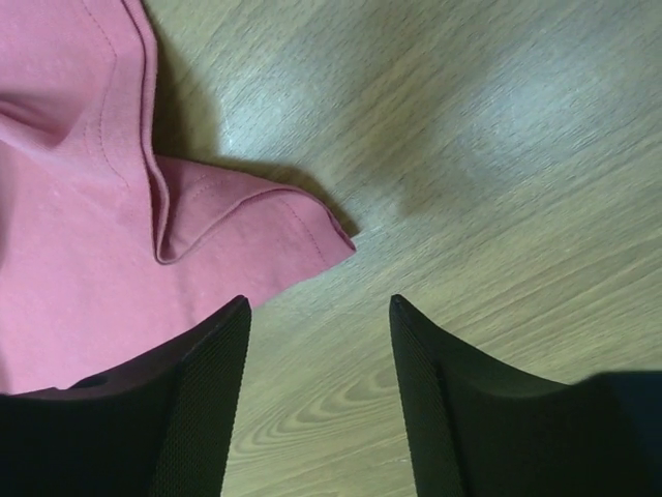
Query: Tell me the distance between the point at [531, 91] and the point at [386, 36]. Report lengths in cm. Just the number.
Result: 5.5
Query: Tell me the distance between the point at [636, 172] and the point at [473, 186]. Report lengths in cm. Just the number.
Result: 5.9
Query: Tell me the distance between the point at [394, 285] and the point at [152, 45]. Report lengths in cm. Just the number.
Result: 14.3
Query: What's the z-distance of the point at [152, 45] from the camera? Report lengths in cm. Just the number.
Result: 15.3
